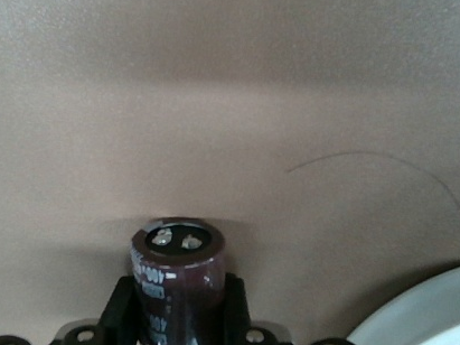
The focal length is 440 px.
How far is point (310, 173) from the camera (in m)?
0.144
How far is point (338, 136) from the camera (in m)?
0.140
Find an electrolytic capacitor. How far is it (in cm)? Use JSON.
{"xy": [179, 290], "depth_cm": 12.9}
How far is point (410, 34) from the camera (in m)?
0.130
